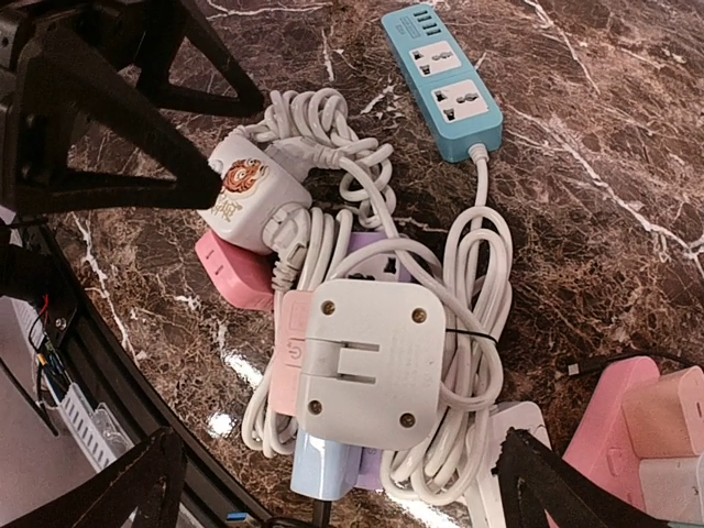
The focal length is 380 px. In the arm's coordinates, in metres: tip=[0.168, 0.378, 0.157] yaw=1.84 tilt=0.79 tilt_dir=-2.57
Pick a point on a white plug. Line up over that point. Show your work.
White plug: at (367, 363)
Going straight down, the gripper lands at: (374, 435)
Error right in the picture ≈ -0.002 m
Error up in the picture ≈ 0.027 m
Picture right, in the arm's axes = (cos(yaw), sin(yaw)) = (cos(1.84), sin(1.84)) = (-0.266, 0.964)
Picture up, in the arm's axes = (-sin(yaw), cos(yaw)) = (-0.964, -0.266)
Move = error right * picture right + error up * picture up = -0.002 * (-0.266, 0.964) + 0.027 * (-0.964, -0.266) = (-0.025, -0.009) m
Target = tip + move = (0.168, 0.378) + (-0.025, -0.009) = (0.143, 0.369) m
Length of the move = sqrt((-0.025)^2 + (-0.009)^2) = 0.027 m
Lined up to begin with (within 0.02 m)? 0.027 >= 0.02, so no
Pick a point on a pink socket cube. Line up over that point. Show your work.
Pink socket cube: at (286, 358)
Going straight down, the gripper lands at: (374, 435)
Error right in the picture ≈ -0.043 m
Error up in the picture ≈ 0.031 m
Picture right, in the arm's axes = (cos(yaw), sin(yaw)) = (cos(1.84), sin(1.84)) = (-0.266, 0.964)
Picture up, in the arm's axes = (-sin(yaw), cos(yaw)) = (-0.964, -0.266)
Move = error right * picture right + error up * picture up = -0.043 * (-0.266, 0.964) + 0.031 * (-0.964, -0.266) = (-0.018, -0.050) m
Target = tip + move = (0.168, 0.378) + (-0.018, -0.050) = (0.150, 0.328) m
Length of the move = sqrt((-0.018)^2 + (-0.050)^2) = 0.053 m
Lined up to begin with (within 0.02 m)? 0.053 >= 0.02, so no
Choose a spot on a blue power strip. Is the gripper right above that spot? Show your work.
Blue power strip: at (446, 78)
Going straight down, the gripper lands at: (374, 435)
Error right in the picture ≈ 0.047 m
Error up in the picture ≈ 0.231 m
Picture right, in the arm's axes = (cos(yaw), sin(yaw)) = (cos(1.84), sin(1.84)) = (-0.266, 0.964)
Picture up, in the arm's axes = (-sin(yaw), cos(yaw)) = (-0.964, -0.266)
Move = error right * picture right + error up * picture up = 0.047 * (-0.266, 0.964) + 0.231 * (-0.964, -0.266) = (-0.235, -0.016) m
Target = tip + move = (0.168, 0.378) + (-0.235, -0.016) = (-0.067, 0.362) m
Length of the move = sqrt((-0.235)^2 + (-0.016)^2) = 0.236 m
Lined up (within 0.02 m)? 0.236 >= 0.02, so no
